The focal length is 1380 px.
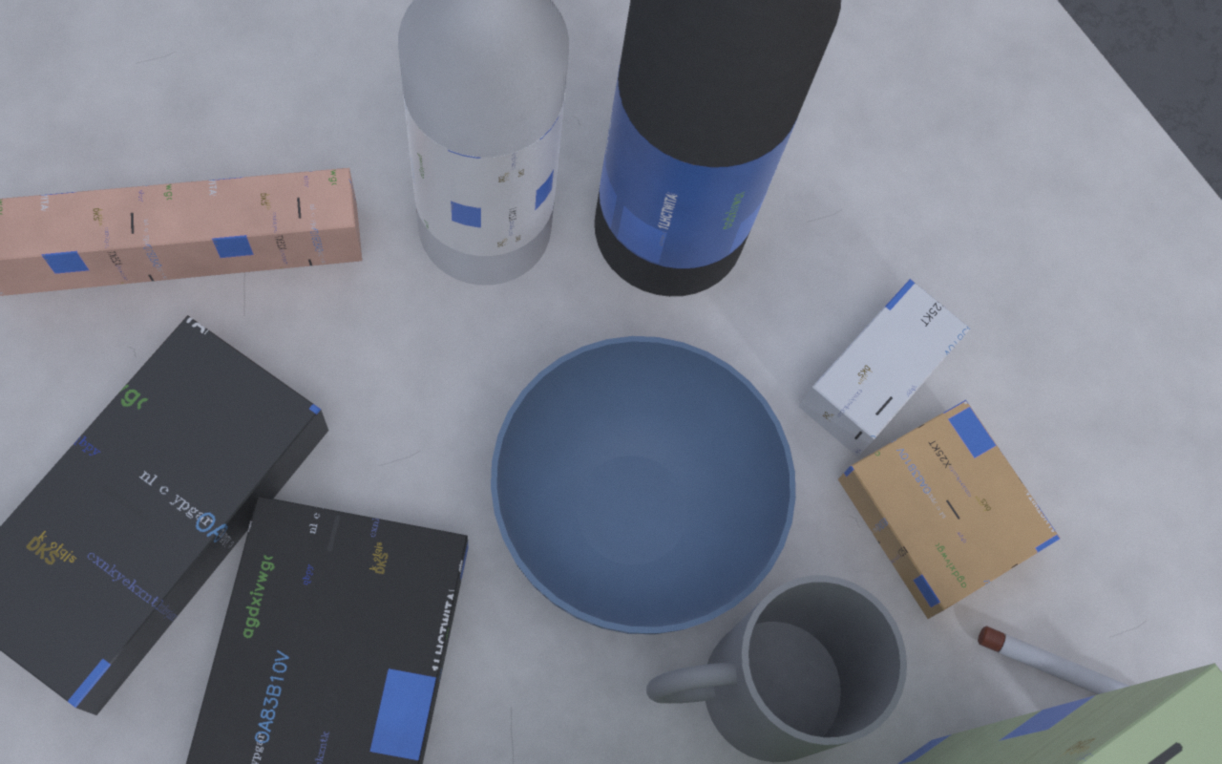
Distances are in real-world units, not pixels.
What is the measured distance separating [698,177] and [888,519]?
211mm

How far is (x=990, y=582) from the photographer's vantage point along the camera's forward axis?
743mm

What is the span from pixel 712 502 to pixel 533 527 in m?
0.098

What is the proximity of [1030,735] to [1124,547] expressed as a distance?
0.265 meters

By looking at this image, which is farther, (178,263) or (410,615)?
(178,263)

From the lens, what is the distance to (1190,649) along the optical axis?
740mm

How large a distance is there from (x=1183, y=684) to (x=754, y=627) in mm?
307

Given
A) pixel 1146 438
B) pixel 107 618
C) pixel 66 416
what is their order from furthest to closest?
1. pixel 1146 438
2. pixel 66 416
3. pixel 107 618

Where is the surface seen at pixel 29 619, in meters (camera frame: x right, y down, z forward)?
(-0.278, 0.113, 0.657)

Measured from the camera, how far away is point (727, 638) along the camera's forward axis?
66.9cm

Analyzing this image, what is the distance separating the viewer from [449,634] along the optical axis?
700mm

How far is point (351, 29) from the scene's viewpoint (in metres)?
0.822

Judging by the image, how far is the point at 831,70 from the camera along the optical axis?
84.0cm

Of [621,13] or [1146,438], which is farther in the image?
[621,13]

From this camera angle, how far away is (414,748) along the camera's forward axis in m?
0.660

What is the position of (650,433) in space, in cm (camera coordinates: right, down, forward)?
(2.1, 2.8, 74.6)

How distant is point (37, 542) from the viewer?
0.669 meters

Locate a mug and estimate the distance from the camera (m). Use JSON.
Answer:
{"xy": [799, 671], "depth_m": 0.714}
